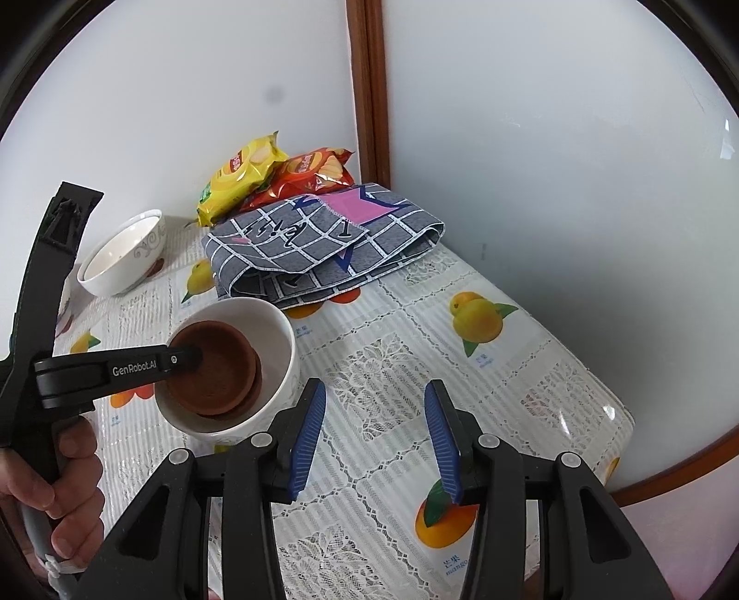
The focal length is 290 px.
Say which is more distant from the camera: the surface at (x=429, y=537) or the bare desk @ (x=508, y=369). -> the bare desk @ (x=508, y=369)
If I drew a straight line from the bare desk @ (x=508, y=369) to the surface at (x=420, y=128), how long would it be? A rough figure will do. Spell it out. -> forty-five centimetres
The surface at (x=396, y=536) is how far from the camera? A rough figure will do. Spell it out. -> fifteen centimetres
The surface at (x=445, y=78) and the surface at (x=415, y=100): which one is nearer to the camera? -> the surface at (x=445, y=78)
Based on this photo, what's the distance between the surface at (x=445, y=78) and the surface at (x=415, y=100)? A rough figure will do. Spell it out. -> nine centimetres
Need depth of the surface at (x=420, y=128) from the camera. A rough figure will do. Spell it out. -> forty-four centimetres
Using depth, how far is the surface at (x=477, y=230) from the surface at (x=396, y=536)? A rough figure will do. Spell it out. -> forty-five centimetres
Checking: how far is the surface at (x=213, y=238) from my camera right now? A rough figure will do. Spell it out. -> thirty centimetres
